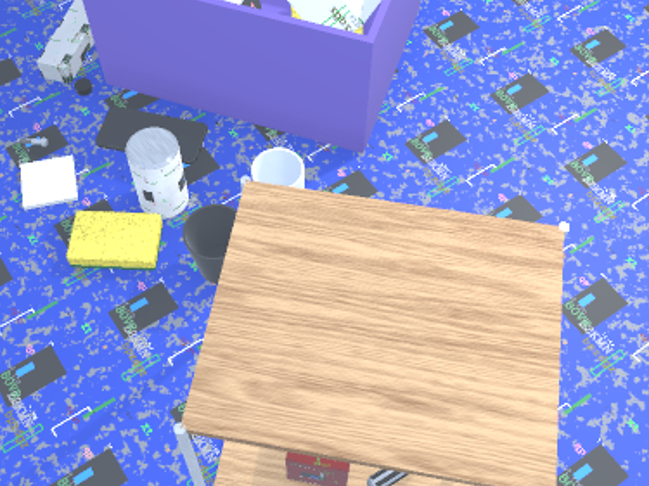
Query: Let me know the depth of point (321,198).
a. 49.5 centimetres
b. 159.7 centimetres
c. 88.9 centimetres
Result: c
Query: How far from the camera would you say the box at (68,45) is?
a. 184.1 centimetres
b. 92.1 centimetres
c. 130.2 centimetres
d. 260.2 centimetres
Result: c
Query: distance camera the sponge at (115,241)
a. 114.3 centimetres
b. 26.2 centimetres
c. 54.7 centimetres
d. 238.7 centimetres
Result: a
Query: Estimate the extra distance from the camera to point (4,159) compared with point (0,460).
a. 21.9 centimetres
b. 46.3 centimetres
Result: a
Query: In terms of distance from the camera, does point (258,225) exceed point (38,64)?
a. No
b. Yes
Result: a
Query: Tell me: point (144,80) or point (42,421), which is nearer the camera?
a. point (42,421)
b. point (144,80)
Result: a
